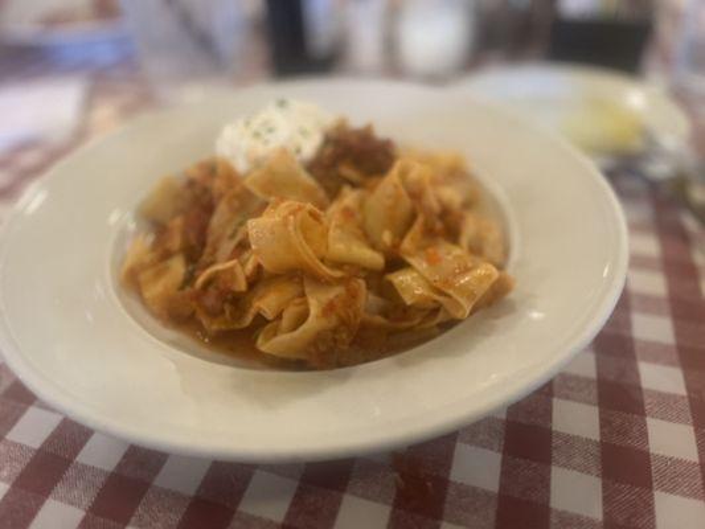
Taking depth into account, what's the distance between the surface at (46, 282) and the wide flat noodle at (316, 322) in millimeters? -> ~129 millimetres.
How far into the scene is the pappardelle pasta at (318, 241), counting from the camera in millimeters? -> ~382 millimetres.
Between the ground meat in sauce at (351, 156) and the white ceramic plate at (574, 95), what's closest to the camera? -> The ground meat in sauce.
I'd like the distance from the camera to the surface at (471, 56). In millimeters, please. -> ~726 millimetres.
